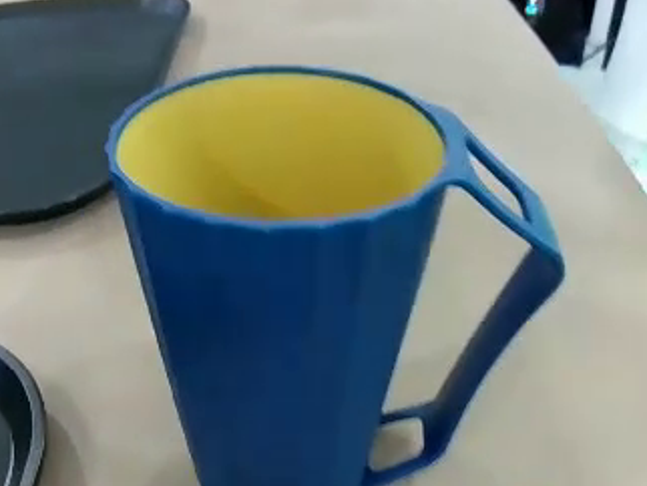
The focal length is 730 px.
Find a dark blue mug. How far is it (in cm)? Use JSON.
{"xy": [284, 328], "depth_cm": 15.4}
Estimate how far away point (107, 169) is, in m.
0.37
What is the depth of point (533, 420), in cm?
25.1
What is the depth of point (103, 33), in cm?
52.7
